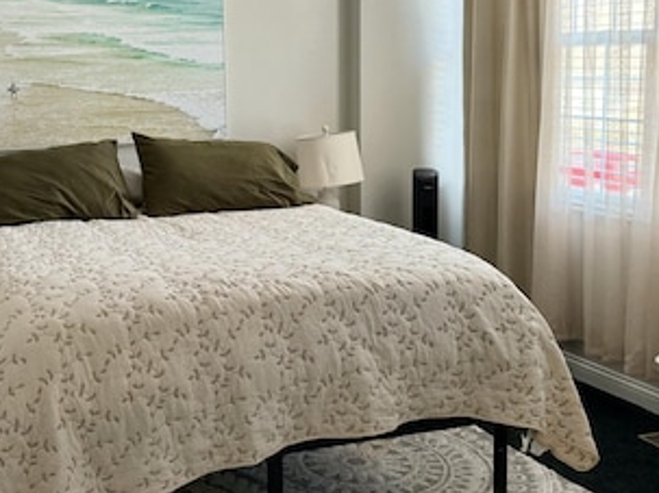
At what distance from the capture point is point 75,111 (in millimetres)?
3986

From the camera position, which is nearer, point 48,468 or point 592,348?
point 48,468

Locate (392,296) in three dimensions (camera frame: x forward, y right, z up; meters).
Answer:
(2.66, 0.17, -0.14)

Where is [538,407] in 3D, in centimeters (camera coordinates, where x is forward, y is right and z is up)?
(280, 60, -46)

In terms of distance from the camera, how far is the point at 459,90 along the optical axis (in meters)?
4.74

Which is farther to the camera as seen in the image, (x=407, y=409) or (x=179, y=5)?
(x=179, y=5)

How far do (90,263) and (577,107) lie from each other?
2.28m

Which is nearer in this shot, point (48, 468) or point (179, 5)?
point (48, 468)

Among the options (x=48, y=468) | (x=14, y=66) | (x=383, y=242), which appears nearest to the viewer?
(x=48, y=468)

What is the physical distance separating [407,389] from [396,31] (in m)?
2.43

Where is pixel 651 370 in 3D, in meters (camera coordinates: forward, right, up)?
(3.87, 1.26, -0.48)

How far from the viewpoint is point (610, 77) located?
384 cm

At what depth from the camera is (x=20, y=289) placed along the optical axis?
2.48 meters

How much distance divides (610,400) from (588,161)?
1012 millimetres

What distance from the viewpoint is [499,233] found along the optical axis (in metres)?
4.42

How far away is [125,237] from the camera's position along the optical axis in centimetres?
323

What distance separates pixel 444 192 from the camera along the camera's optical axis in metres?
4.84

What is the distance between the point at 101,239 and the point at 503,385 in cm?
144

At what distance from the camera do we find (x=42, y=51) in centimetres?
387

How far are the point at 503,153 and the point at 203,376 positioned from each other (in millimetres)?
2371

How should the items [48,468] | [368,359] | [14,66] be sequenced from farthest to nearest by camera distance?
[14,66]
[368,359]
[48,468]

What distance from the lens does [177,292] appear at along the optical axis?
2.48 m

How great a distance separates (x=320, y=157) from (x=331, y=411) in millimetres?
1850
